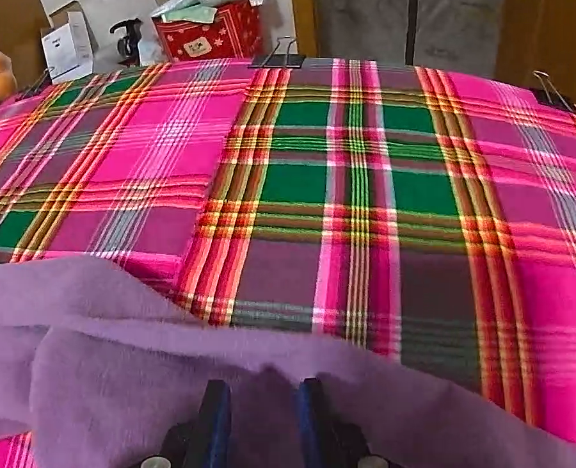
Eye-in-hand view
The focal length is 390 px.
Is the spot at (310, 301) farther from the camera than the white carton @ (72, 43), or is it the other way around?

The white carton @ (72, 43) is deeper.

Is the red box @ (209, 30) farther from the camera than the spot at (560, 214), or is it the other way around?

The red box @ (209, 30) is deeper.

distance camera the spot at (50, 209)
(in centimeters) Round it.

It's roughly 24 centimeters from the lens.

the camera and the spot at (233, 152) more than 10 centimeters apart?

yes

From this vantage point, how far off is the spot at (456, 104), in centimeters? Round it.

Estimated at 29 centimeters.

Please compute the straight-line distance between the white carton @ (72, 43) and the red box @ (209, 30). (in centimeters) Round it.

It's about 58 centimeters.

